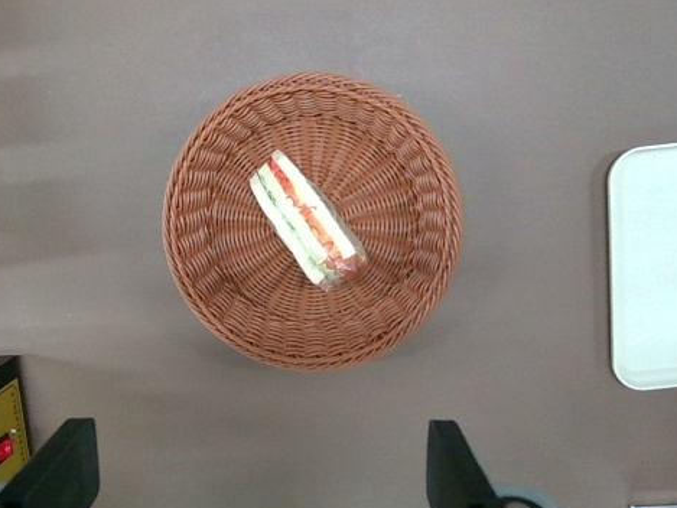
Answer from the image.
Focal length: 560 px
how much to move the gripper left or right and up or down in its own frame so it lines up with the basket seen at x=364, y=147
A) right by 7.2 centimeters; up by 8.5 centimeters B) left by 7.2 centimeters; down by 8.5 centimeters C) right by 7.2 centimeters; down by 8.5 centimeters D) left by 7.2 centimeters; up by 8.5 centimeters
A) right by 7.2 centimeters; up by 8.5 centimeters
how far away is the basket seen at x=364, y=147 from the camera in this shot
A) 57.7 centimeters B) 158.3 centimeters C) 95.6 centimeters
A) 57.7 centimeters
